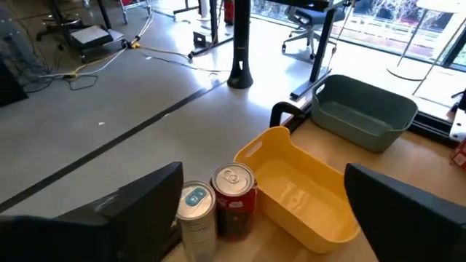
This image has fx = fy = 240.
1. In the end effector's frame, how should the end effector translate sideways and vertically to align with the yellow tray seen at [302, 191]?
right by 11.2 cm and down by 19.1 cm
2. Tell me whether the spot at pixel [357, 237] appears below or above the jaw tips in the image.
below
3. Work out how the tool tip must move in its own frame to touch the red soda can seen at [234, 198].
left by 1.1 cm, down by 11.8 cm and forward by 14.7 cm
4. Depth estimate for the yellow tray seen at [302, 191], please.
43.1 cm
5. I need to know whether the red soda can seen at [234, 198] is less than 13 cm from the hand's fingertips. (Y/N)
N
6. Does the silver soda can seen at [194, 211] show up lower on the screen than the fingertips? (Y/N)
Y
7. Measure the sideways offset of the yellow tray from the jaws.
right by 11.2 cm
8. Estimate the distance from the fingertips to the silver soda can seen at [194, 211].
17.1 cm
